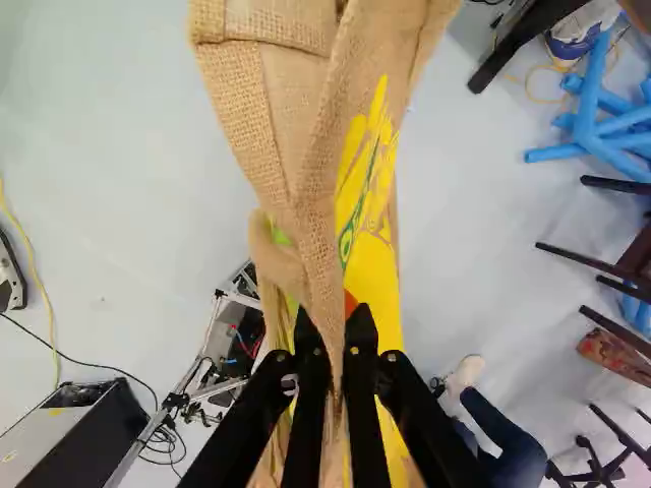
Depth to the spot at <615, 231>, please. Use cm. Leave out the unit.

121.0

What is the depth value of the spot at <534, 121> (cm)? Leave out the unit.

105.5

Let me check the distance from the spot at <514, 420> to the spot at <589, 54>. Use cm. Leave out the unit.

204.4

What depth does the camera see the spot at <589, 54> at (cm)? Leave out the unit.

92.4

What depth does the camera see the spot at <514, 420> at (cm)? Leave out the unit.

160.8

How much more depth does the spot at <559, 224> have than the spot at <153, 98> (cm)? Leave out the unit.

16.2

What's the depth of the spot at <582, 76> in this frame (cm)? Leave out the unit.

96.0

